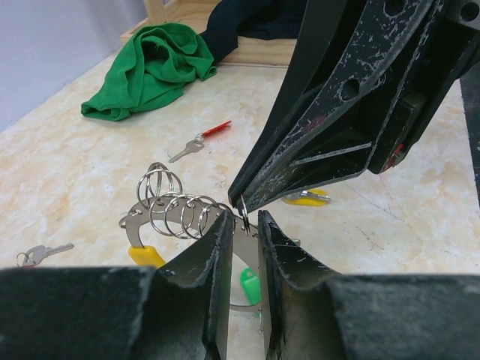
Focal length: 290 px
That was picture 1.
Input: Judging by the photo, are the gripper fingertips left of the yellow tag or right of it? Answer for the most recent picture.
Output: right
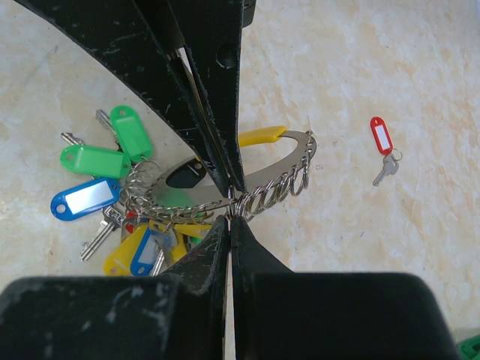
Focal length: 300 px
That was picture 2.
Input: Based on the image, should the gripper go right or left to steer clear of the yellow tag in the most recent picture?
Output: right
